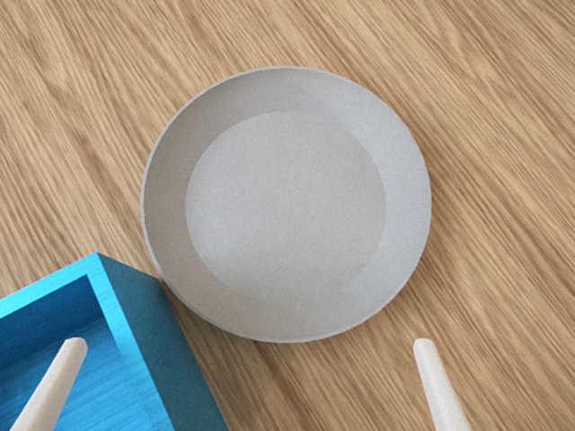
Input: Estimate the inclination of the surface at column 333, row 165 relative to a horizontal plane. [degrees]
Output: 0 degrees
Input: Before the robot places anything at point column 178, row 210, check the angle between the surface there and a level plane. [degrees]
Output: 37 degrees
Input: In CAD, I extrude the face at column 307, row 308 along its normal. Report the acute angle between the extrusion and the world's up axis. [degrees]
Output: 37 degrees
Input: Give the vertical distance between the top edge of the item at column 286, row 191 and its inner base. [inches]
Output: 0.7 in
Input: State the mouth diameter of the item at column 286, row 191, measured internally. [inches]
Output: 5.6 in
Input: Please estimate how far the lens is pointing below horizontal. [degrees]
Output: 74 degrees
